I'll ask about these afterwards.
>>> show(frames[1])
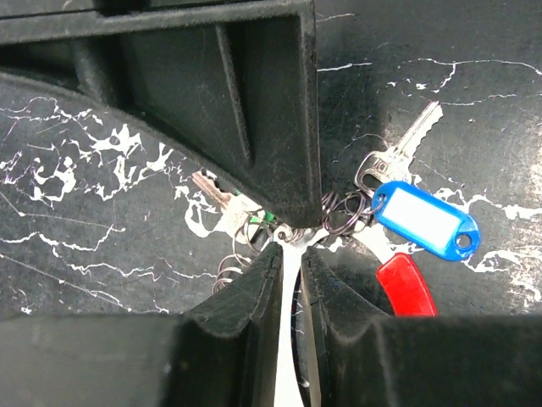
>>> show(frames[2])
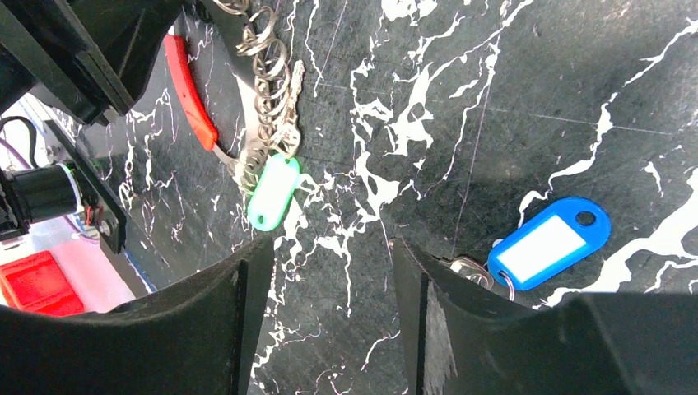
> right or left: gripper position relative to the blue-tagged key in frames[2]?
left
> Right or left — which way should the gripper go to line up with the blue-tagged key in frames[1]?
right
